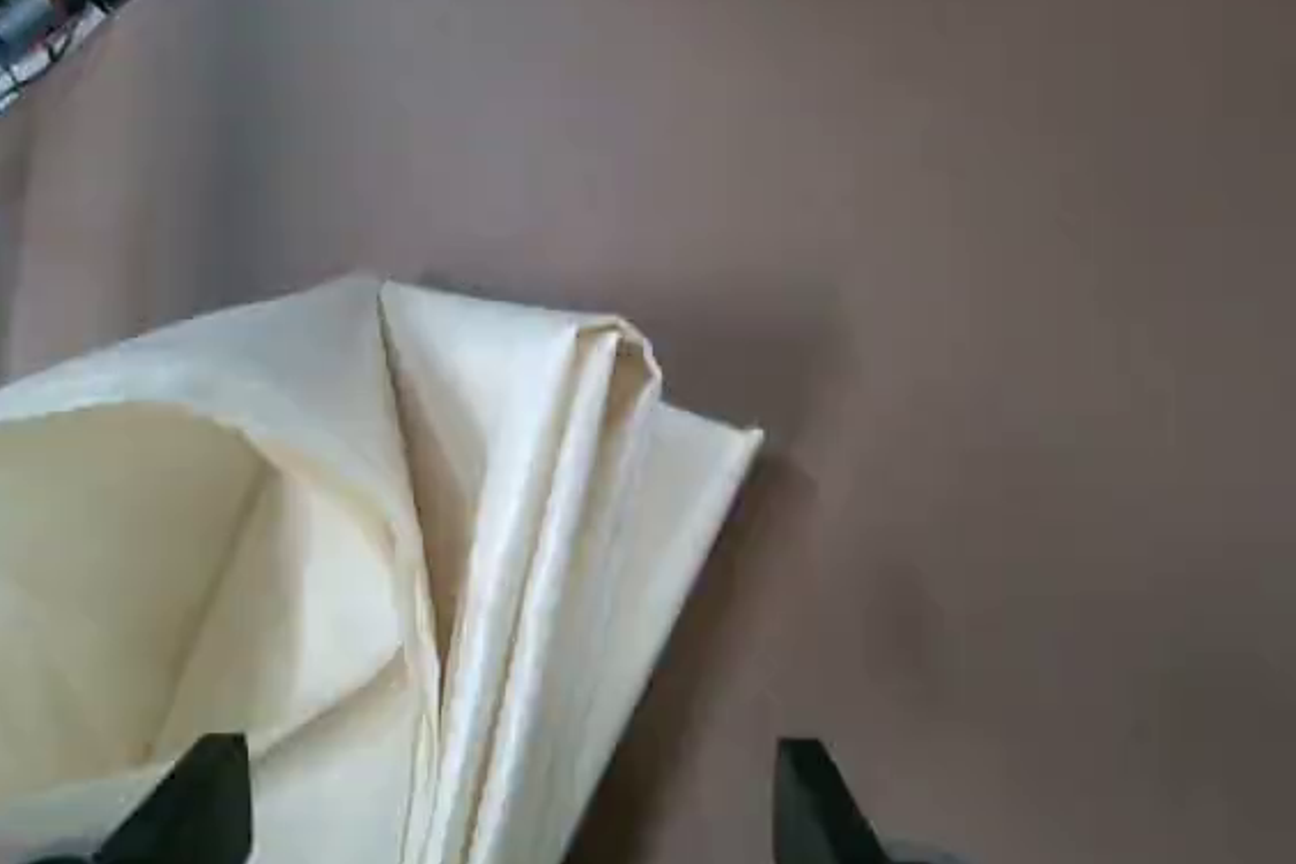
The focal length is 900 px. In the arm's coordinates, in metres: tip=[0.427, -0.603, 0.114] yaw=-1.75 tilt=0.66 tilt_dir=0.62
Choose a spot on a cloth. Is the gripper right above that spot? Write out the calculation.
Cloth: pixel (384, 529)
Spot straight below the gripper: (740, 751)
Offset right in the image ≈ -0.084 m
Offset up in the image ≈ 0.062 m
Image right, in the arm's axes = (cos(yaw), sin(yaw)) = (cos(-1.75), sin(-1.75)) = (-0.178, -0.984)
Image up, in the arm's axes = (-sin(yaw), cos(yaw)) = (0.984, -0.178)
Move = offset right × image right + offset up × image up = -0.084 × (-0.178, -0.984) + 0.062 × (0.984, -0.178) = (0.076, 0.072) m
Target = tip + move = (0.427, -0.603) + (0.076, 0.072) = (0.503, -0.531) m
Length of the move = √(0.076² + 0.072²) = 0.105 m
Lined up (within 0.02 m)? 0.105 ≥ 0.02, so no
